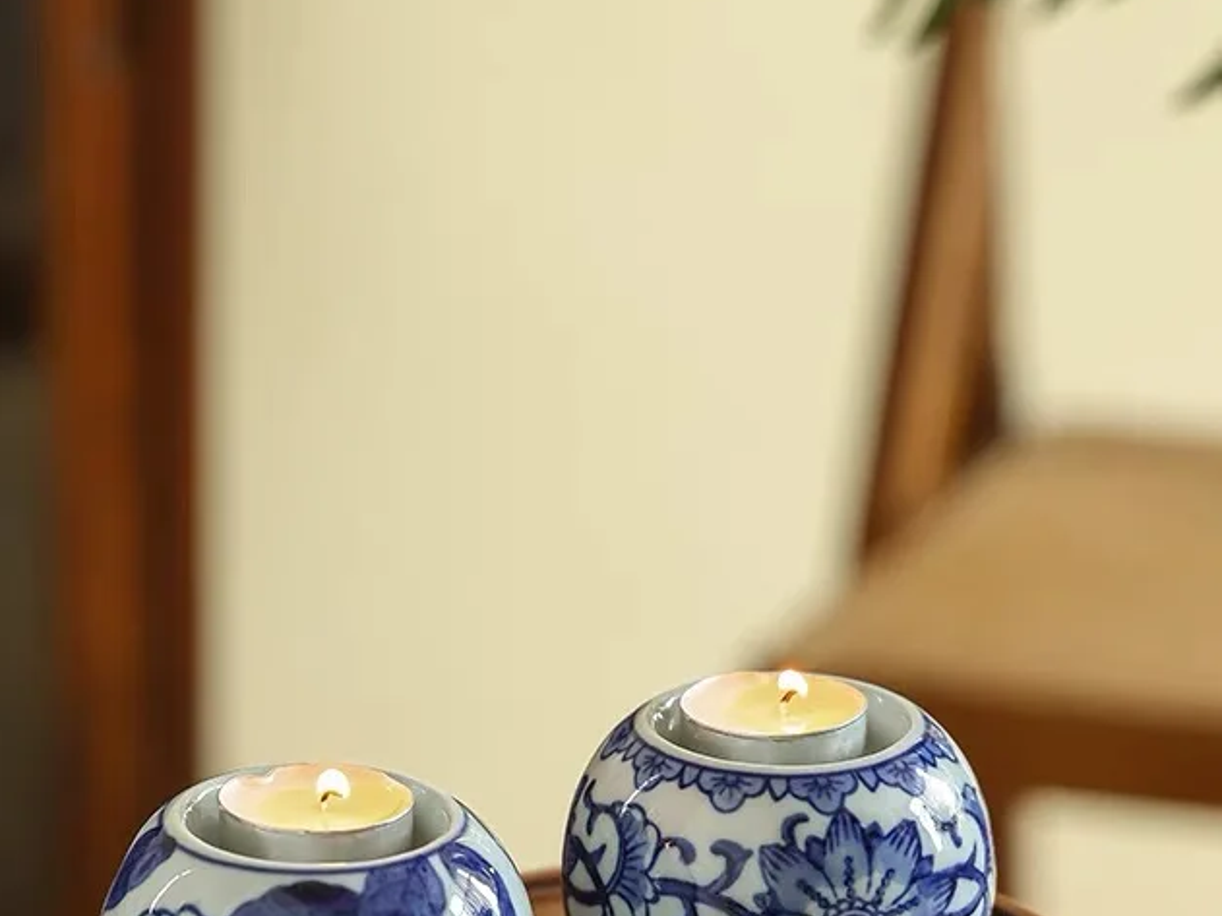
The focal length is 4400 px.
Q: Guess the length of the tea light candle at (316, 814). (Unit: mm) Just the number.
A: 38
